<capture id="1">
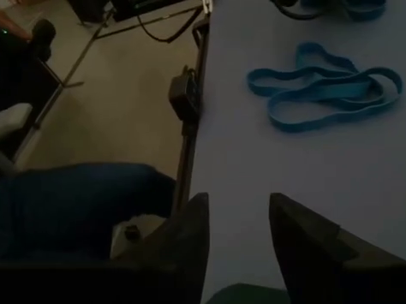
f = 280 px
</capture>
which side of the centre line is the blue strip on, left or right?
right
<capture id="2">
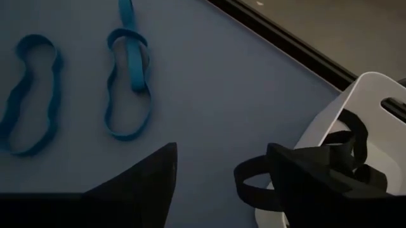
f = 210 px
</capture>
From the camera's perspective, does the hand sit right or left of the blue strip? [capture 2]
right
